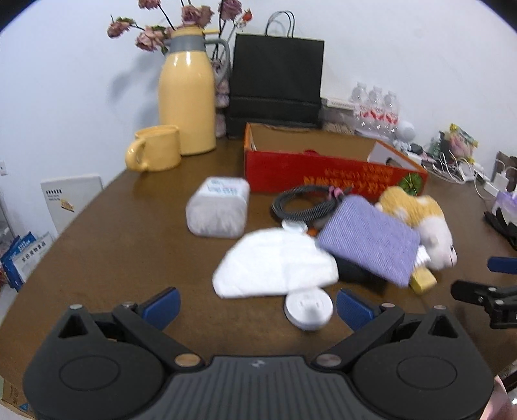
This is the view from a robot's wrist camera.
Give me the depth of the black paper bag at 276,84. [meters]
0.572 m
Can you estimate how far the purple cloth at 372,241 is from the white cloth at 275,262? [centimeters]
9.6 cm
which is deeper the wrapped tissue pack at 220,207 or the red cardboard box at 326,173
The red cardboard box
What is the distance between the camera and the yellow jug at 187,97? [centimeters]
44.4 cm
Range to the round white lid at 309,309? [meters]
0.186 m
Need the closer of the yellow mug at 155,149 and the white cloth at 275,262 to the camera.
The white cloth
